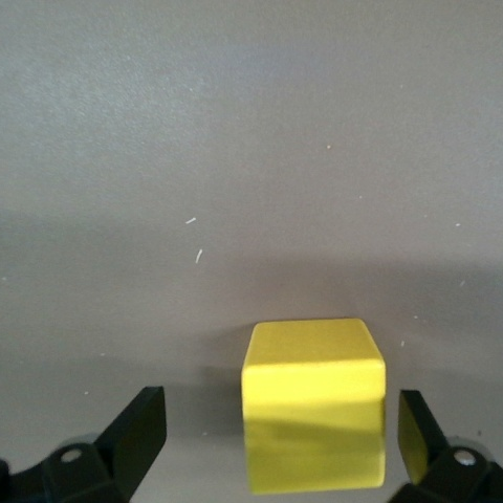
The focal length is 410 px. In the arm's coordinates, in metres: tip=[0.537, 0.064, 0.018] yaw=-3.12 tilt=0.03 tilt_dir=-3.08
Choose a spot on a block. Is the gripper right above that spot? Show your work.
Block: at (312, 405)
Going straight down, the gripper lands at: (286, 400)
Error right in the image ~ 0.010 m
Error up in the image ~ 0.011 m
Image right, in the arm's axes = (cos(yaw), sin(yaw)) = (cos(-3.12), sin(-3.12)) = (-1.000, -0.022)
Image up, in the arm's axes = (-sin(yaw), cos(yaw)) = (0.022, -1.000)
Move = error right * image right + error up * image up = 0.010 * (-1.000, -0.022) + 0.011 * (0.022, -1.000) = (-0.010, -0.011) m
Goal = tip + move = (0.537, 0.064) + (-0.010, -0.011) = (0.527, 0.053) m
Distance to move = sqrt((-0.010)**2 + (-0.011)**2) = 0.015 m
Lined up (within 0.02 m)? 0.015 < 0.02, so yes
